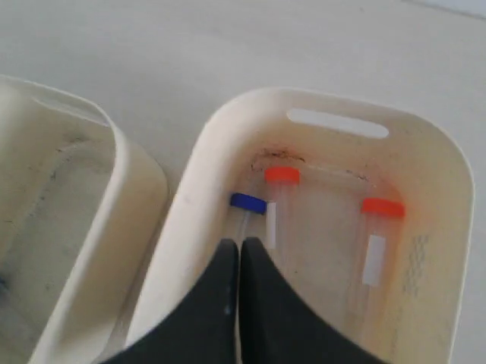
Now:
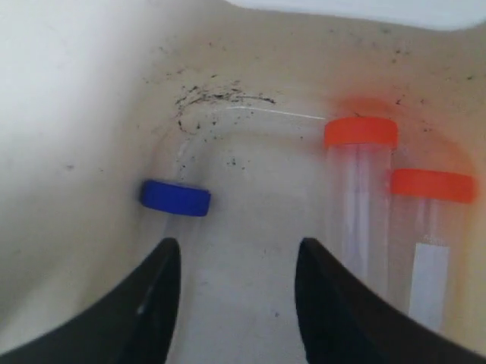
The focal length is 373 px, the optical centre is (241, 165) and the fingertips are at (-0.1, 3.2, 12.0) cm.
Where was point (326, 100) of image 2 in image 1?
[332, 162]
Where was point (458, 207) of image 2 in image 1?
[394, 219]
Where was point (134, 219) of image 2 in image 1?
[225, 214]
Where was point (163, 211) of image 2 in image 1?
[242, 208]
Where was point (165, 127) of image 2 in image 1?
[244, 167]
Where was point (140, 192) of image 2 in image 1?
[230, 199]
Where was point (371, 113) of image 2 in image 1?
[356, 169]
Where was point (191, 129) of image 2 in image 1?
[258, 169]
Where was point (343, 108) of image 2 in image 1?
[340, 167]
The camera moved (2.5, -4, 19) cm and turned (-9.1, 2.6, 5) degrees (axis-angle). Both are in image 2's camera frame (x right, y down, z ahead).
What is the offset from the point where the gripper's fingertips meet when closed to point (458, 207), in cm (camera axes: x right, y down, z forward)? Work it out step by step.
Match in image 1: (394, 219)
Lens distortion: small
Without the rotation = (394, 219) rotated by (9.1, -2.6, -5) degrees = (375, 147)
Shift in x = 375 - 458 = -83 px
Pixels from centre = 375 - 241 = 134 px
Depth = (focal length * move right - pixels from centre * move ahead) / shift = (373 * 2.5 - 134 * 19) / (-83) = (932.5 - 2546) / (-83) = -1613.5 / (-83) = 19.4 cm
Right of the camera = (x - centre x) * depth / focal length = (458 - 241) * 19.4 / 373 = 11.3 cm
Down from the camera = (y - centre y) * depth / focal length = (207 - 165) * 19.4 / 373 = 2.2 cm
Offset = (right, down, depth) - fingertips = (11.3, 2.2, 19.4) - (-0.1, 3.2, 12.0) = (11.4, -1.0, 7.4) cm
Is that point where the fingertips would close? no
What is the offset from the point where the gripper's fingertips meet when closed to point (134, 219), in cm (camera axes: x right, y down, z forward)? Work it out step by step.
Match in image 1: (225, 214)
Lens distortion: small
Without the rotation = (225, 214) rotated by (9.1, -2.6, -5) degrees = (210, 157)
Shift in x = 210 - 134 = 76 px
Pixels from centre = 210 - 241 = -31 px
Depth = (focal length * move right - pixels from centre * move ahead) / shift = (373 * 2.5 - (-31) * 19) / 76 = (932.5 - (-589)) / 76 = 1521.5 / 76 = 20.0 cm
Right of the camera = (x - centre x) * depth / focal length = (134 - 241) * 20.0 / 373 = -5.7 cm
Down from the camera = (y - centre y) * depth / focal length = (219 - 165) * 20.0 / 373 = 2.9 cm
Offset = (right, down, depth) - fingertips = (-5.7, 2.9, 20.0) - (-0.1, 3.2, 12.0) = (-5.6, -0.3, 8.0) cm
Is that point where the fingertips would close? no
